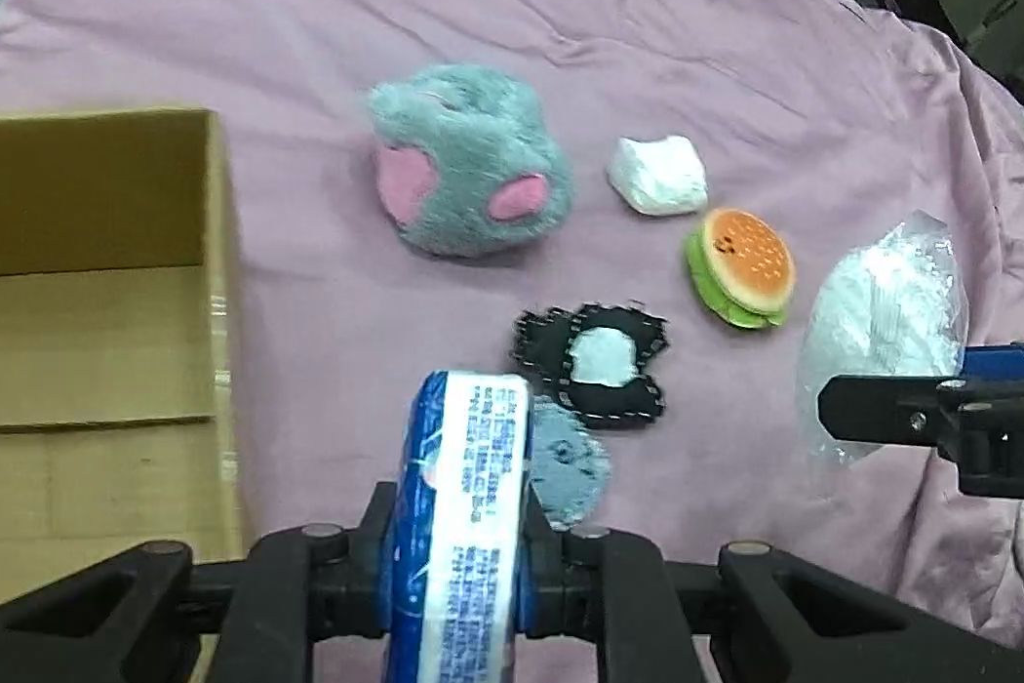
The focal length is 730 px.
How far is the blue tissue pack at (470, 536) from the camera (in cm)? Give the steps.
Physical size ≈ 1.9 cm
Endpoints: (389, 530), (518, 540)
Apparent size = √((518 - 389)² + (540 - 530)²) = 129 px
Distance from the camera = focal length × physical size / apparent size = 730 × 1.9 / 129 = 10.8 cm
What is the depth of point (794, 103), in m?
0.450
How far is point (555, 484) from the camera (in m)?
0.269
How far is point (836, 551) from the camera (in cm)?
28.1
